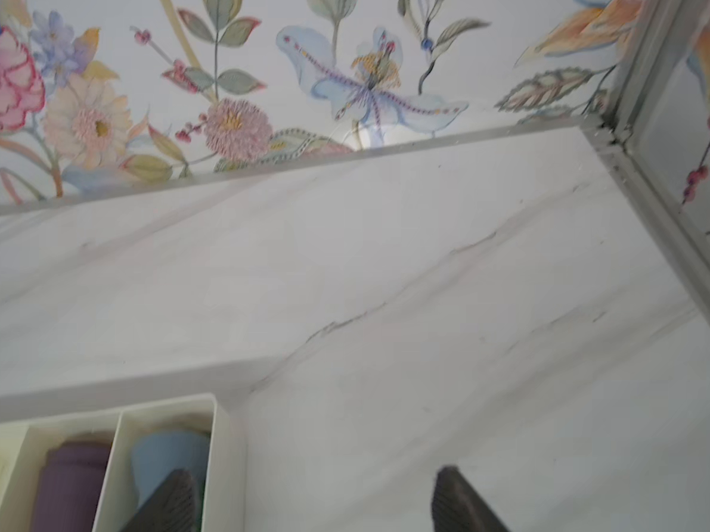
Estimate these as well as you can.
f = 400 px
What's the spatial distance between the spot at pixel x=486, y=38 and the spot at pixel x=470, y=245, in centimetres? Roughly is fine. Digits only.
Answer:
23
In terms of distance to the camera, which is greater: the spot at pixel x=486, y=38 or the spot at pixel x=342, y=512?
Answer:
spot at pixel x=486, y=38
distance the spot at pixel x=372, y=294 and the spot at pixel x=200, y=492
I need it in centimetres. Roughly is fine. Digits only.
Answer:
21
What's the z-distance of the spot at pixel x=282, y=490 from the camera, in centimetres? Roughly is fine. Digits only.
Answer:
29
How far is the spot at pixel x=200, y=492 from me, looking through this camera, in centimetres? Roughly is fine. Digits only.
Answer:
24
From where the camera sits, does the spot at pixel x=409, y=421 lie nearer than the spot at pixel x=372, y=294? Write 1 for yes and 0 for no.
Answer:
1
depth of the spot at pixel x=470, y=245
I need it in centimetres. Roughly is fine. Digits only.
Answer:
40
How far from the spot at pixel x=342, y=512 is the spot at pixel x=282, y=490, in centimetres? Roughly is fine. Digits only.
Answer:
5
